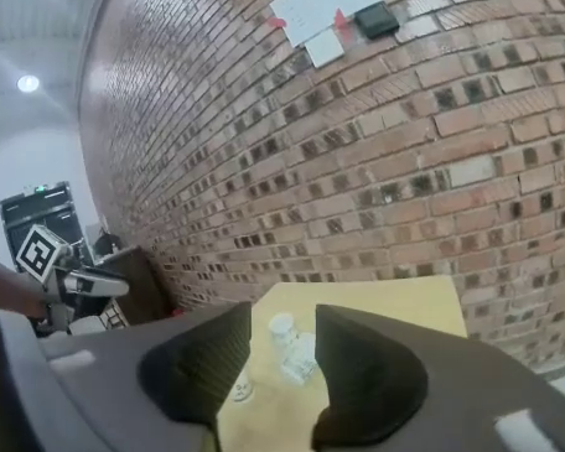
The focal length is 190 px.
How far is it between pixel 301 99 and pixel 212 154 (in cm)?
43.3

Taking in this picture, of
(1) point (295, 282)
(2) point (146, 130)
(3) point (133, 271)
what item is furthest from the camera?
(3) point (133, 271)

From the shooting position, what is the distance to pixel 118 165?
1.492 meters

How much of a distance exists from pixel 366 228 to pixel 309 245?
20.0cm

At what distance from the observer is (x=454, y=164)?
1.085 feet

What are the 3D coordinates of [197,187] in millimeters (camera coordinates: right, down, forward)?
(-409, -181, 843)

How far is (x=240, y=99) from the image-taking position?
0.556 m

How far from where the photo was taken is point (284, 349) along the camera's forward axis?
0.372 meters

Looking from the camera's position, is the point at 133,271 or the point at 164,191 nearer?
the point at 164,191

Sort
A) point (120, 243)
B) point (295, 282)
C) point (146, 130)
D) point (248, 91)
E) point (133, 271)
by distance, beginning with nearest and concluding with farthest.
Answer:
point (248, 91)
point (295, 282)
point (146, 130)
point (133, 271)
point (120, 243)

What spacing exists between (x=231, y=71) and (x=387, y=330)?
31.06 inches

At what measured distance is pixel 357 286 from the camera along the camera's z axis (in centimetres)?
54.8

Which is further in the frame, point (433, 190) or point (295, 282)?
point (295, 282)

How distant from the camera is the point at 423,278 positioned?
44.9cm

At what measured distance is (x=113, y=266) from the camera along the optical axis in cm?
124.2

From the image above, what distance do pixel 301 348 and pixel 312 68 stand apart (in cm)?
67.0

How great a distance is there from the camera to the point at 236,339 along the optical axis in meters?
0.091

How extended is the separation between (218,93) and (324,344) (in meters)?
0.802

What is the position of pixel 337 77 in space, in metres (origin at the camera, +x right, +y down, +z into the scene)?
(0.144, -0.384, 0.390)

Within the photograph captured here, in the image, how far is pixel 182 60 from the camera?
621mm

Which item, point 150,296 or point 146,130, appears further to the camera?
point 150,296

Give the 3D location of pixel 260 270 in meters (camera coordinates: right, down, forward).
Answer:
(-0.094, 0.194, 0.800)

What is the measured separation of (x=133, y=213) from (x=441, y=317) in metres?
2.249
